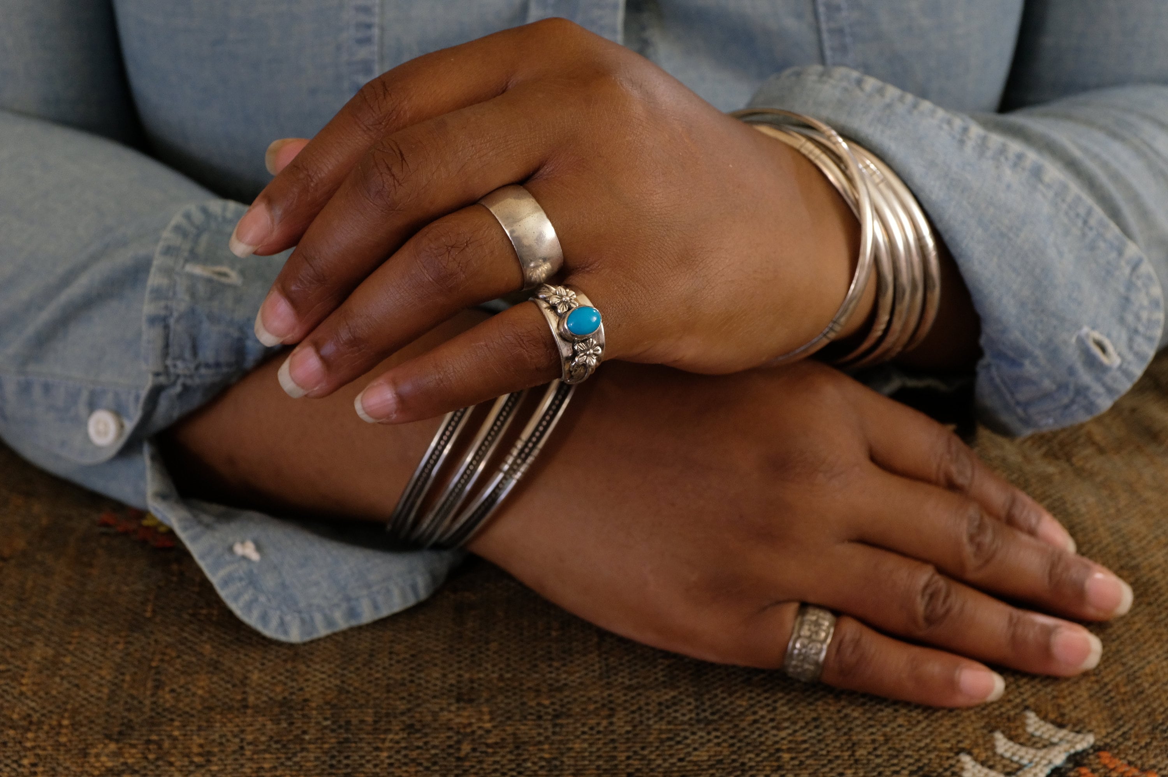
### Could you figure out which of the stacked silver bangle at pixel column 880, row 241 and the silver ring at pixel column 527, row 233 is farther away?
The stacked silver bangle

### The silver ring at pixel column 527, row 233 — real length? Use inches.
About 0.8 in

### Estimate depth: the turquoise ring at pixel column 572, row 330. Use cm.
About 24.5 cm

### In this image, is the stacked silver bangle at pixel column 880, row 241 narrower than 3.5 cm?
No

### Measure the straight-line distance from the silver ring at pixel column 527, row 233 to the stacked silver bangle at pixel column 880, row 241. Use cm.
About 10.8 cm

